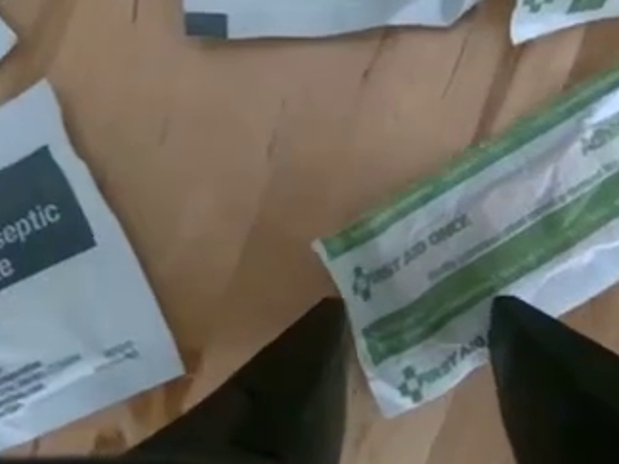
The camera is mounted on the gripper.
Input: camera to the green-striped strip located at (572, 210) distance pls
(A) 96 millimetres
(B) 44 millimetres
Output: A
Input: Looking through the wrist camera, do I go up or down to face the green-striped strip located at (572, 210) head-on?
(A) up
(B) down
Output: A
Input: how much left or right till im lined up with the green-striped strip located at (572, 210)
(A) 21 millimetres left
(B) 21 millimetres right
Output: B
